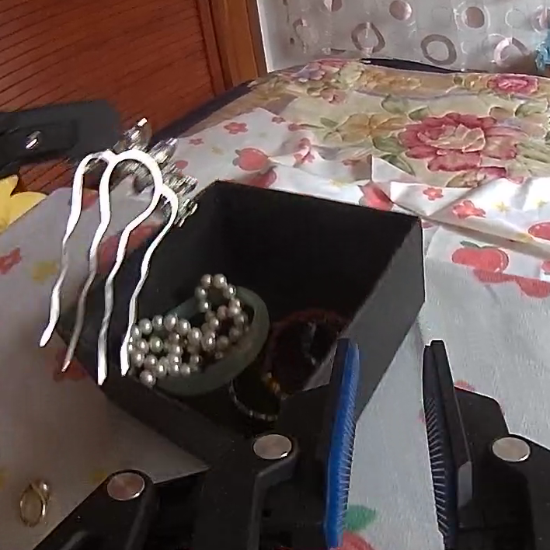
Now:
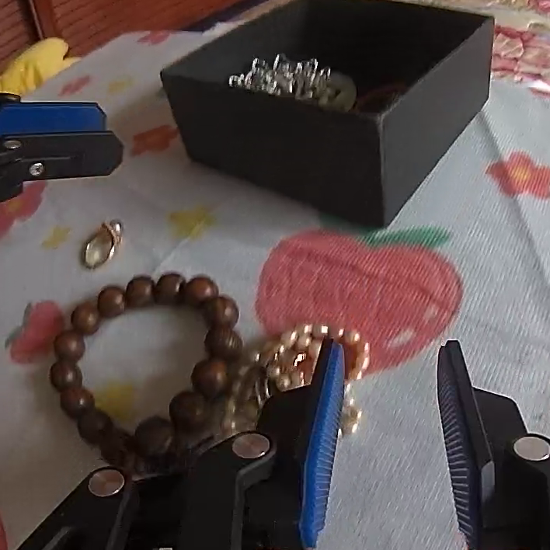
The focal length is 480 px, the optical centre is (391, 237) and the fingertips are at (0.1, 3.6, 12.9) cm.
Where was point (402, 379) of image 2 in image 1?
out of view
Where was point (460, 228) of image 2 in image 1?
[386, 504]
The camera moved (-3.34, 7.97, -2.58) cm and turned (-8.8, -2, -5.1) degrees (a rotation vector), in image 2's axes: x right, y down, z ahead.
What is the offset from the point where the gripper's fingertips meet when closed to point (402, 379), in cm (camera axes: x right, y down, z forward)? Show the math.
Match in image 1: out of view, so can't triangulate
Estimated depth ≈ 15.6 cm
Right of the camera = (x - centre x) × depth / focal length = (402 - 391) × 15.6 / 480 = 0.4 cm
Down from the camera = (y - centre y) × depth / focal length = (379 - 237) × 15.6 / 480 = 4.6 cm
From the fingertips = (right, down, depth) - fingertips = (0.4, 4.6, 15.6) - (0.1, 3.6, 12.9) = (0.3, 1.0, 2.7) cm
Between the fingers? no
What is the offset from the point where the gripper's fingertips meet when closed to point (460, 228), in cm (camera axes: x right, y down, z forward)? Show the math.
Match in image 1: (386, 504)
Lens distortion: too large to triangulate
Estimated depth ≈ 20.4 cm
Right of the camera = (x - centre x) × depth / focal length = (460 - 391) × 20.4 / 480 = 2.9 cm
Down from the camera = (y - centre y) × depth / focal length = (228 - 237) × 20.4 / 480 = -0.4 cm
From the fingertips = (right, down, depth) - fingertips = (2.9, -0.4, 20.4) - (0.1, 3.6, 12.9) = (2.8, -4.0, 7.5) cm
Between the fingers? no
